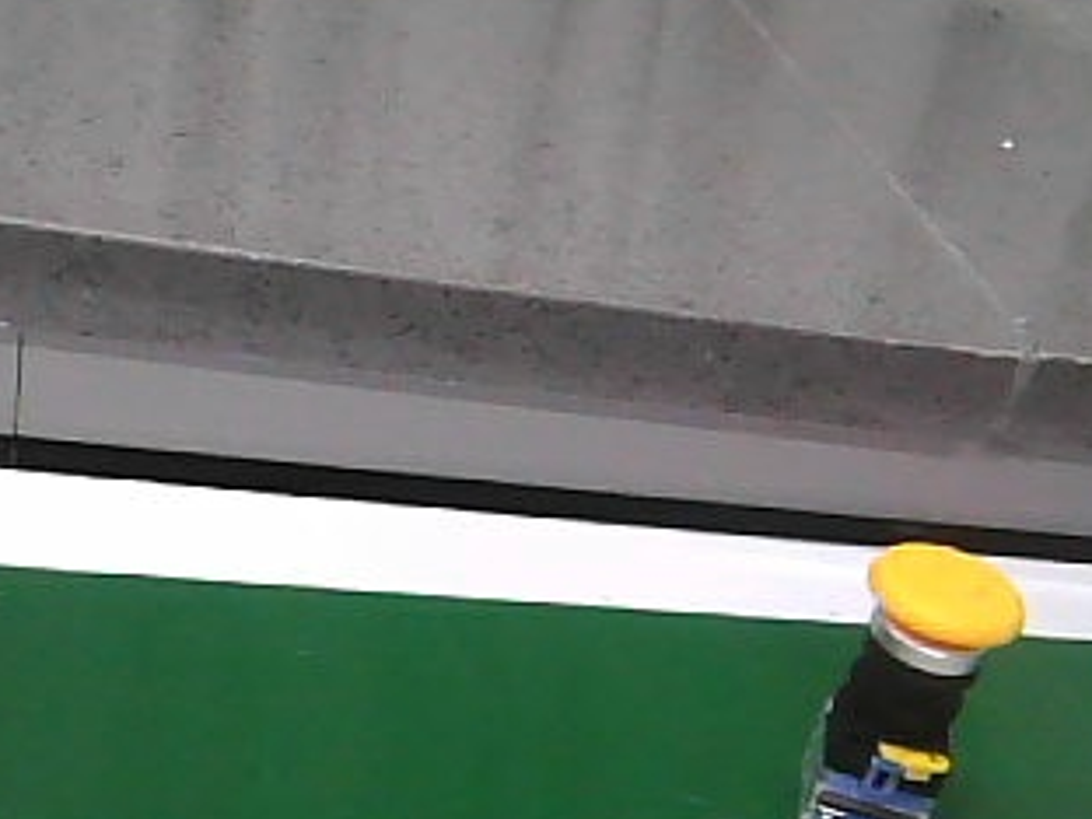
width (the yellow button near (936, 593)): 3.7 centimeters.
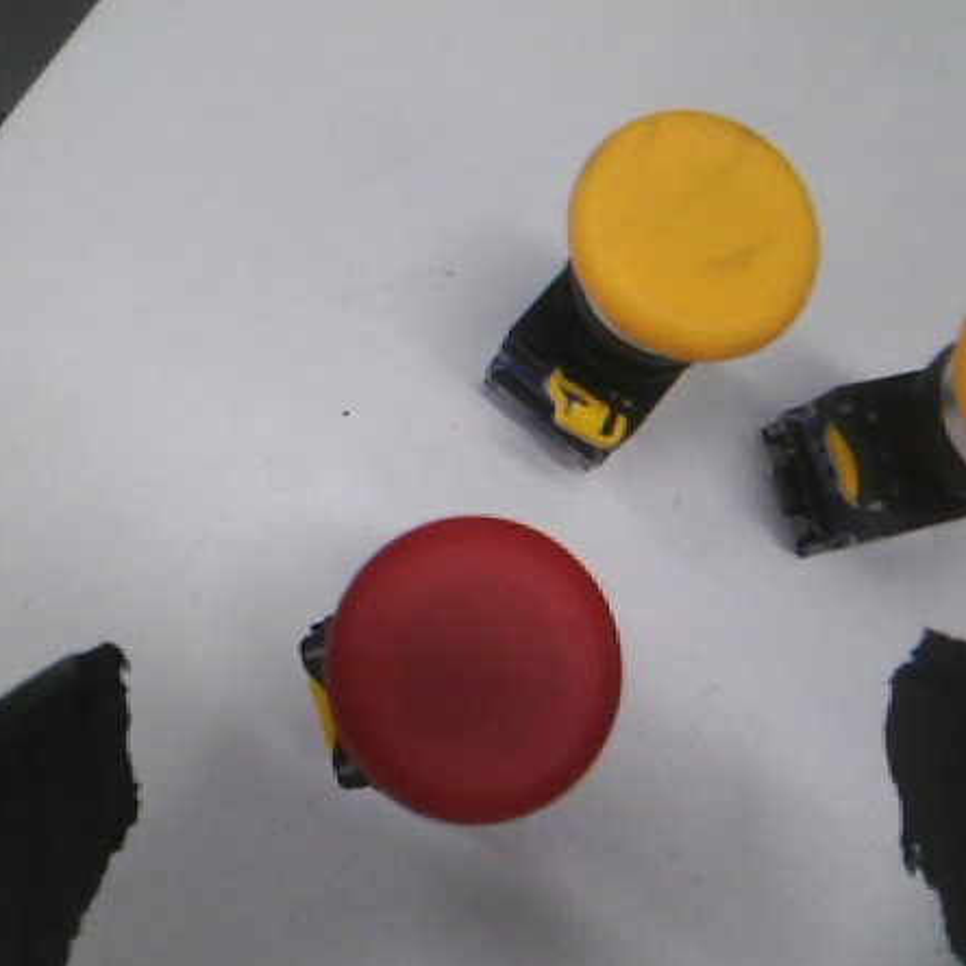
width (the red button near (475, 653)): 3.8 centimeters.
